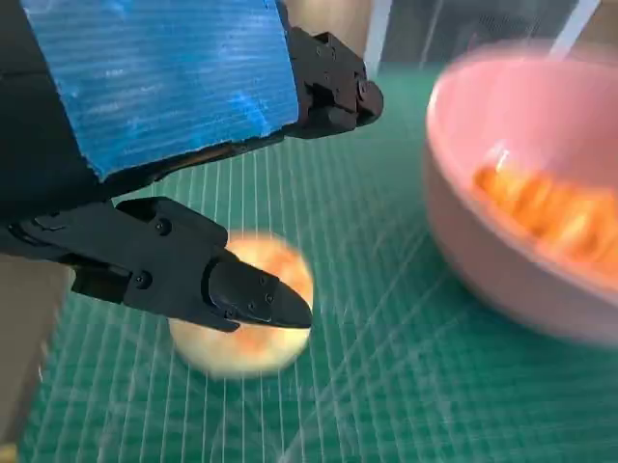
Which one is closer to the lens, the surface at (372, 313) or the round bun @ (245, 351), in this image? The round bun @ (245, 351)
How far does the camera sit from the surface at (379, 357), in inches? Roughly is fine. 8 inches
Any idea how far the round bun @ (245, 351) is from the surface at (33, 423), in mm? 109 millimetres
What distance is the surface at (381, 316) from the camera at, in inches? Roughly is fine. 9 inches
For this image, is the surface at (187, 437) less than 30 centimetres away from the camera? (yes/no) Yes
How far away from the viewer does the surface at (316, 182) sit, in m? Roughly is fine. 0.29 metres
